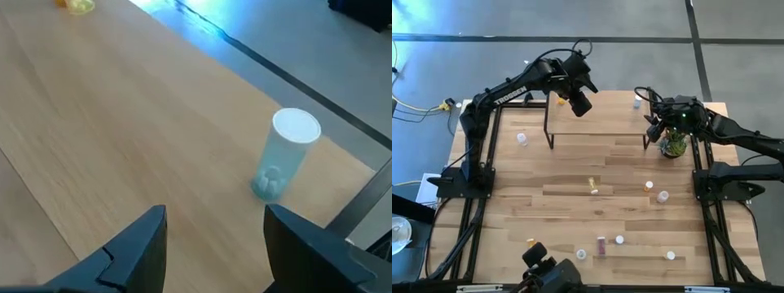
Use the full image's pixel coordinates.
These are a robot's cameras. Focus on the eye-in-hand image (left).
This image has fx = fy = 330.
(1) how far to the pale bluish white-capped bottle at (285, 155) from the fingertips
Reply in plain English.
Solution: Distance from the fingertips to the pale bluish white-capped bottle at (285, 155): 8.6 cm.
